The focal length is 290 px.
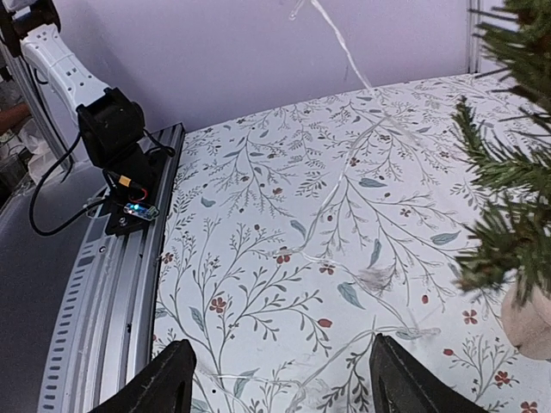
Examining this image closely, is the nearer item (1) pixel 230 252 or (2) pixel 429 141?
(1) pixel 230 252

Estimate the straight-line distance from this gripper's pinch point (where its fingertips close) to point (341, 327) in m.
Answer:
0.135

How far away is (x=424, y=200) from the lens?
0.951 feet

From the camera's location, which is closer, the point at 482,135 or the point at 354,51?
the point at 482,135

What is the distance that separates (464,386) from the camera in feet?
0.492

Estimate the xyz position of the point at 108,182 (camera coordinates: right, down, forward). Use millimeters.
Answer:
(-261, -35, 404)

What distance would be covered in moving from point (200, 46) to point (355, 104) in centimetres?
31.6

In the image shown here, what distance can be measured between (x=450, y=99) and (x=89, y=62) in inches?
28.07

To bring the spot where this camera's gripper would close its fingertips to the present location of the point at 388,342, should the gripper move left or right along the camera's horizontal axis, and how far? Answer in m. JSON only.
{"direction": "right", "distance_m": 0.035}

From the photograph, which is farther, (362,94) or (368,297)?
(362,94)

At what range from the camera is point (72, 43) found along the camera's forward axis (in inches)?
16.97

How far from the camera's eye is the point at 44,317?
0.264m

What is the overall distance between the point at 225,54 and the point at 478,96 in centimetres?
50.1

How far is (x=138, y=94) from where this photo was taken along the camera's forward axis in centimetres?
53.5

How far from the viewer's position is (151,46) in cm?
47.8

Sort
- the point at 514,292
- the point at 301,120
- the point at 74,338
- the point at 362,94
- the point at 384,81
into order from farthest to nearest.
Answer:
the point at 384,81 → the point at 362,94 → the point at 301,120 → the point at 74,338 → the point at 514,292

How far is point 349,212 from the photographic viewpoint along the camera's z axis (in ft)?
0.995

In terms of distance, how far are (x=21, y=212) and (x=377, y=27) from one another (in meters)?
0.885

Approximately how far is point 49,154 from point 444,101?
854 mm

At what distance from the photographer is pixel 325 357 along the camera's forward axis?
196 millimetres

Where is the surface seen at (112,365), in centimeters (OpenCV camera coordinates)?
(-15.2, 14.8, 21.4)

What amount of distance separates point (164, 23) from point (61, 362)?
0.561 meters

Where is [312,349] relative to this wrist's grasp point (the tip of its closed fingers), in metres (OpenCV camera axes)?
(0.026, 0.057, 0.110)

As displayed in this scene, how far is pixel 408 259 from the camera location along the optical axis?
0.243 m

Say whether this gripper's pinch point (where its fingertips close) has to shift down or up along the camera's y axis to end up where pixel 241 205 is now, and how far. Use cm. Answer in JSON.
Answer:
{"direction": "up", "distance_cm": 5.2}

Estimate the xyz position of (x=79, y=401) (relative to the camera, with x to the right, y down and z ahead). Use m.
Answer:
(-0.182, 0.181, 0.185)

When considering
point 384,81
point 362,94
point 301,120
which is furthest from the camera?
point 384,81
